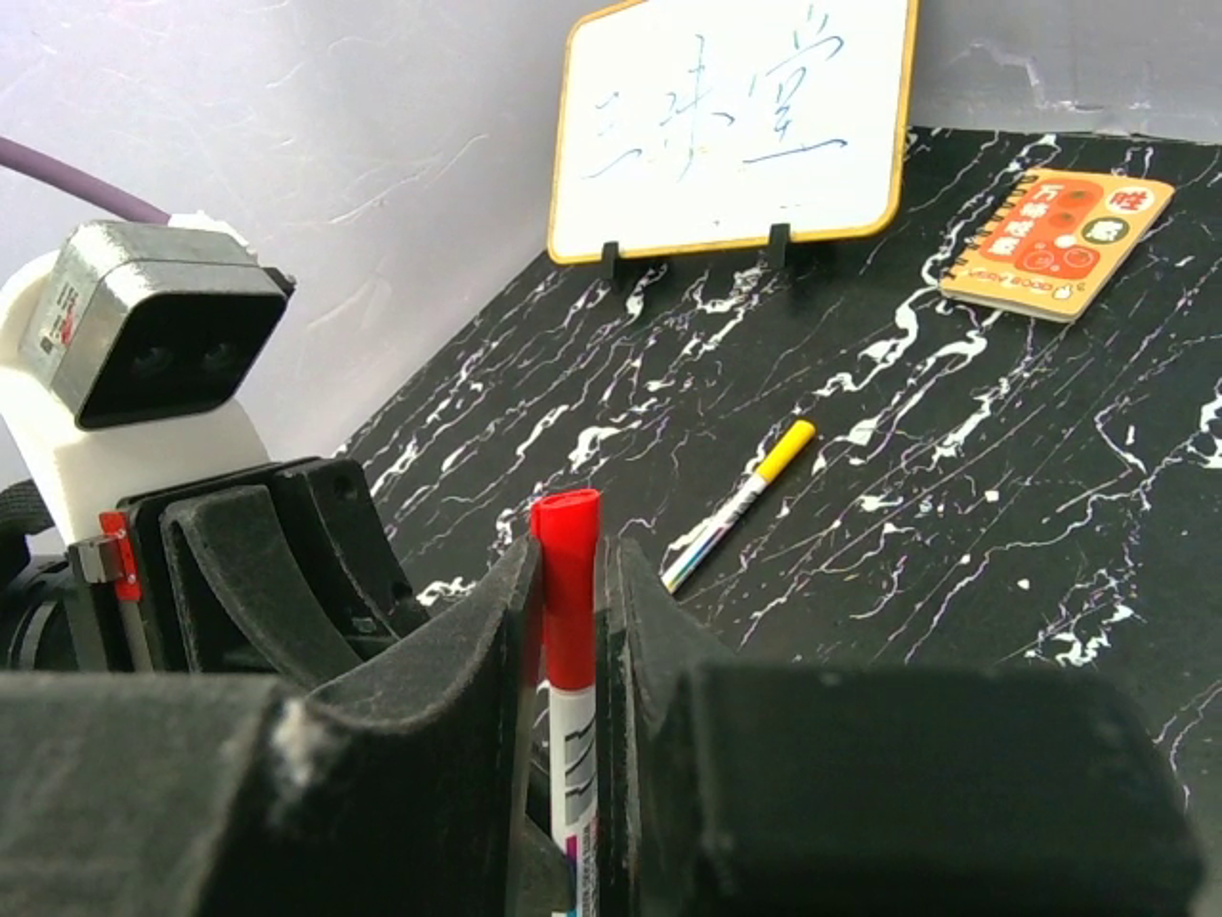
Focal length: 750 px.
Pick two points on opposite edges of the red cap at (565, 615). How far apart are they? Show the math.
Physical span ≈ 4.1 cm
Edge pixels: (565, 493), (565, 688)
Span in pixels = 688 − 493 = 195 px
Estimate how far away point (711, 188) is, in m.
0.548
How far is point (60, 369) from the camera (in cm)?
15.8
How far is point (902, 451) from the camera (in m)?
0.394
